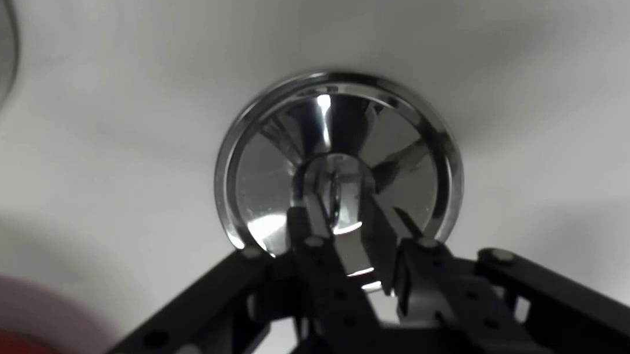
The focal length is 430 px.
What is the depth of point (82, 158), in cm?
19.1
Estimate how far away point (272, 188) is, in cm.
17.8
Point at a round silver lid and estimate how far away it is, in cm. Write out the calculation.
Position in the image: (342, 123)
Opposite edges: (222, 143), (460, 196)
Apparent size = sqrt((460 - 222)^2 + (196 - 143)^2) = 244 px
True size: about 9.9 cm
Depth = focal length * true size / apparent size = 430 * 9.9 / 244 = 17.4 cm
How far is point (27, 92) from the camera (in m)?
0.18
